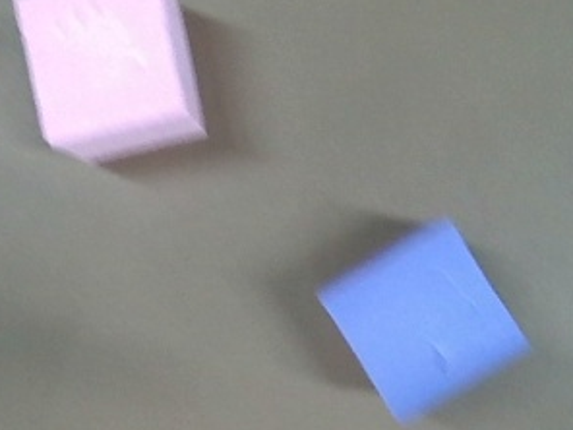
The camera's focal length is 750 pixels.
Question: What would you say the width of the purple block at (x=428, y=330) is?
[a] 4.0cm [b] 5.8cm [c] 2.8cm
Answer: b

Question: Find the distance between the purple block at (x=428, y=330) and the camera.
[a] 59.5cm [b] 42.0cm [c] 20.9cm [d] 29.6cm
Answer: d

